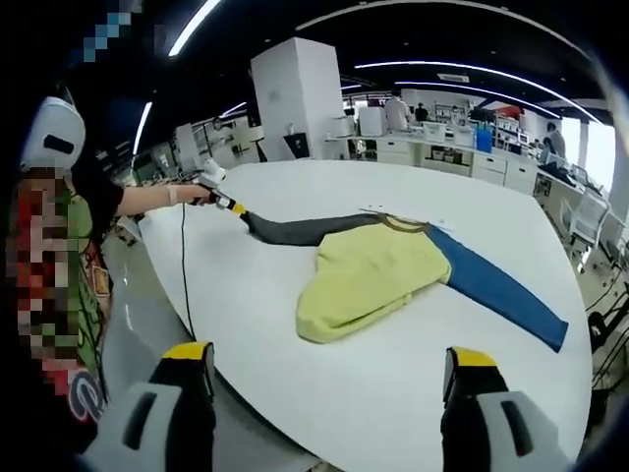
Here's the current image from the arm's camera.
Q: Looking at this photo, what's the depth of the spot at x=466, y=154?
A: 347.2 cm
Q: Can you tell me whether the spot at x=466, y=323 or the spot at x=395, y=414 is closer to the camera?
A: the spot at x=395, y=414
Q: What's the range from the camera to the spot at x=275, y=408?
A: 21.8 cm
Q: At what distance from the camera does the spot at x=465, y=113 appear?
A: 443.9 cm
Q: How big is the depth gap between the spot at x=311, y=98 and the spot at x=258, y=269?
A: 190.7 cm
